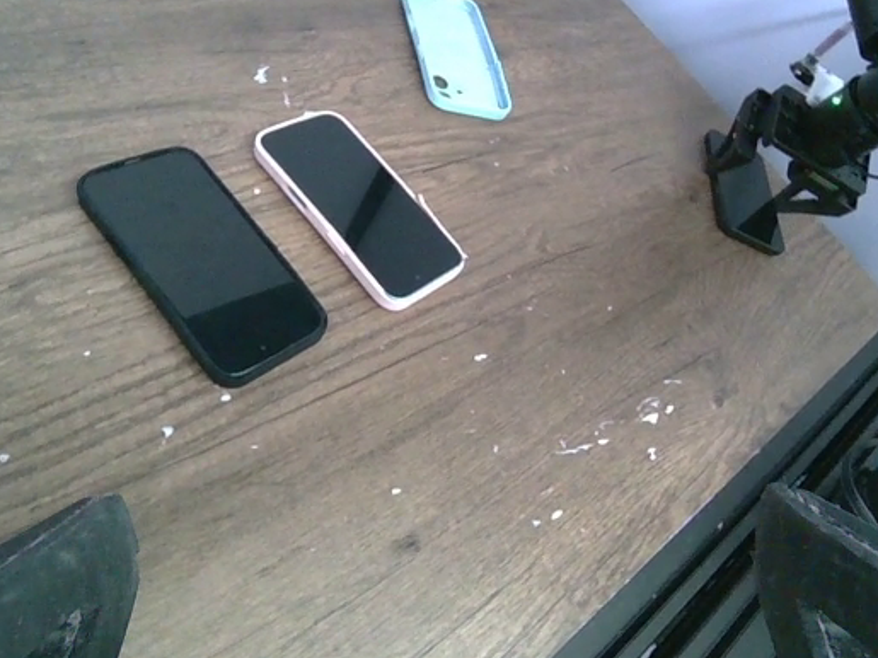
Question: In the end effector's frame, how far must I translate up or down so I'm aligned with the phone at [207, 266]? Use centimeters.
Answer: down 7.2 cm

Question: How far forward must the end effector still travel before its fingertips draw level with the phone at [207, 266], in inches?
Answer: 10.6 in

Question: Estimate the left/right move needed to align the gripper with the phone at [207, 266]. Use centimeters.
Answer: left 13.0 cm

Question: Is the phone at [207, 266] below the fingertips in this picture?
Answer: no

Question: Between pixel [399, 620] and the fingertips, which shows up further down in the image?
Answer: pixel [399, 620]

